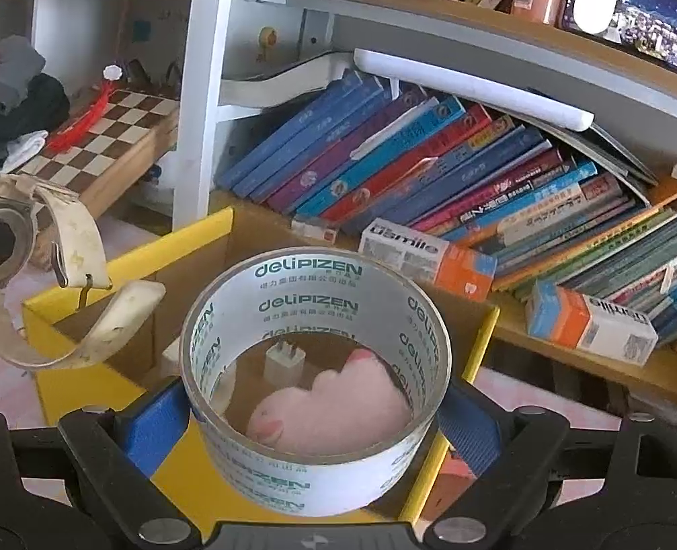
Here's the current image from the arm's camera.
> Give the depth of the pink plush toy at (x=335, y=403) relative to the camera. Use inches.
Its depth is about 12.2 in.
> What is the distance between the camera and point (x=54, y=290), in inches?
About 10.4 in from the camera.
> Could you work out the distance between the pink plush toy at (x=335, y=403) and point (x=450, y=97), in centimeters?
Roughly 34.6 cm.
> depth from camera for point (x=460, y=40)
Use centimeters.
The camera is 50.3 cm from point (x=460, y=40).
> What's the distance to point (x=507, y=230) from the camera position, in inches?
Around 20.7 in.
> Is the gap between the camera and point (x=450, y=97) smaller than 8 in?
Nope
